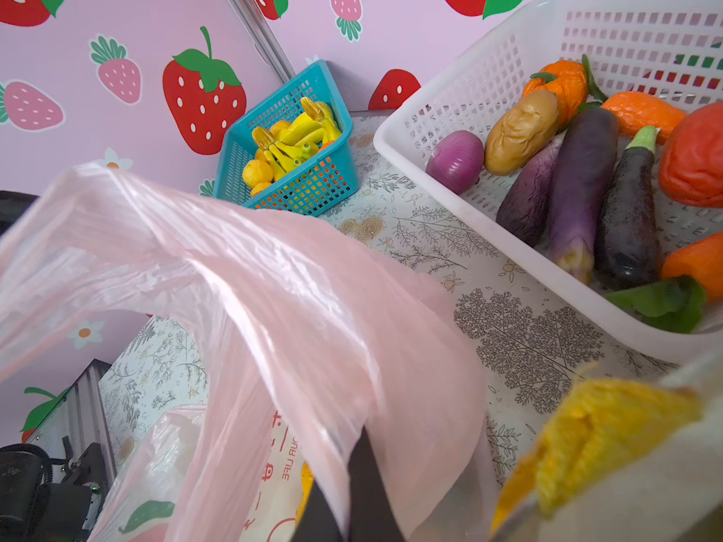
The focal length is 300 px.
Say whether pixel column 277, row 109 is located less than 0.27 meters from the camera that shot this.
A: Yes
B: No
Answer: B
Say whether pixel column 569, row 373 is located less than 0.17 meters from the camera that shot this.
A: No
B: Yes
Answer: A
Say whether pixel column 450, row 56 is located less than 0.38 meters from the camera that shot this.
A: Yes
B: No
Answer: B
Say whether pixel column 175, row 376 is located less than 0.3 meters from the camera that shot this.
A: No
B: Yes
Answer: A
Say whether pixel column 396, row 58 is located less than 0.24 meters from the camera that shot this.
A: Yes
B: No
Answer: B
Say whether pixel column 387, row 65 is located less than 0.23 meters from the camera that shot this.
A: No
B: Yes
Answer: A
depth from camera for pixel column 350, row 83
A: 0.639 meters
B: 0.361 meters
C: 0.204 meters
D: 1.131 meters
Answer: A
Next, the distance between pixel column 350, row 83 and pixel column 396, row 58.
A: 0.264 meters
B: 0.136 meters
C: 0.070 meters
D: 0.036 meters
Answer: B
